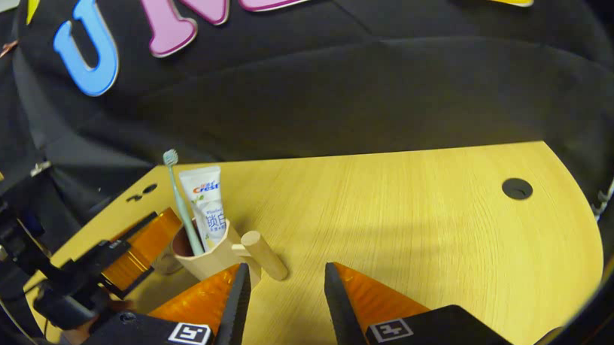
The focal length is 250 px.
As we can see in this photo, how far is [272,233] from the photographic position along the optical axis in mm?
346

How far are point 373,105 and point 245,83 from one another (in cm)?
22.4

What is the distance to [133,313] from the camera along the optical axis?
0.200ft

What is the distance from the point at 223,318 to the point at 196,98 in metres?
0.465

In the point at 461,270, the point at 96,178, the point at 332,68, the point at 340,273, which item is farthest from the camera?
the point at 96,178

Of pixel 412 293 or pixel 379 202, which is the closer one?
pixel 412 293

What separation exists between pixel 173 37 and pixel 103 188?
816 mm

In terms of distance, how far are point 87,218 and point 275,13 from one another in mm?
1149

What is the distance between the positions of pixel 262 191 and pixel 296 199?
0.081m

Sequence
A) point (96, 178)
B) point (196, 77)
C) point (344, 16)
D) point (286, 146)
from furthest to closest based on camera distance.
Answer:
point (96, 178) > point (286, 146) > point (196, 77) > point (344, 16)

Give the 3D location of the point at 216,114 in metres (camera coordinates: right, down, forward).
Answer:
(-0.186, -0.135, 0.461)

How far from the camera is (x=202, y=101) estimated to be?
0.436 metres

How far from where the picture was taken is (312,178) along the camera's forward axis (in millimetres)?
447

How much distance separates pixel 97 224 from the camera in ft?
1.596

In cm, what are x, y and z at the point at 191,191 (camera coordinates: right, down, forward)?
(-11.1, 2.2, 21.6)

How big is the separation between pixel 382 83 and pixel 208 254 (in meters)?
0.349

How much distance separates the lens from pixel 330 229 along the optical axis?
324 mm

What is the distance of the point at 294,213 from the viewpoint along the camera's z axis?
375 millimetres

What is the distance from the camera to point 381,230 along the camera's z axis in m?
0.298

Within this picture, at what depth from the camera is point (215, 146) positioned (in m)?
0.543

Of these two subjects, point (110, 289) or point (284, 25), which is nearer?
point (110, 289)

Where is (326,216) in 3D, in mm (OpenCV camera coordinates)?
(30, 74, 349)

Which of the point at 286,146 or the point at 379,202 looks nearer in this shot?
the point at 379,202
